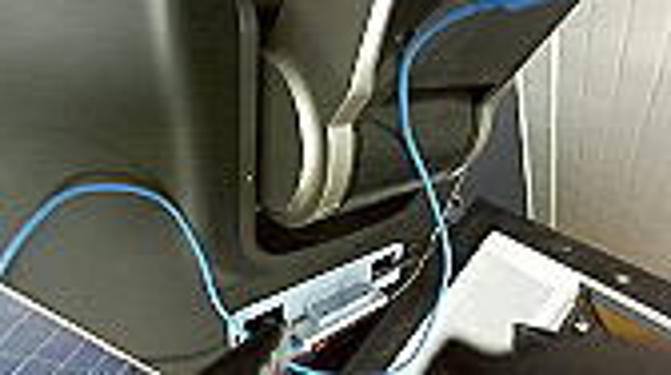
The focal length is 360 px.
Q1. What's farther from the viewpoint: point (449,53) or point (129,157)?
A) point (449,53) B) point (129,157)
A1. B) point (129,157)

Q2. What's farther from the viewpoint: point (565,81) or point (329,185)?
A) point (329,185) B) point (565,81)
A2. B) point (565,81)

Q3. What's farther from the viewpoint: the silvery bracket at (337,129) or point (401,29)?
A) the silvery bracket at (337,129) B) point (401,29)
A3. A) the silvery bracket at (337,129)

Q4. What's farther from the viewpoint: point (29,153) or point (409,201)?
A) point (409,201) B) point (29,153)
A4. A) point (409,201)

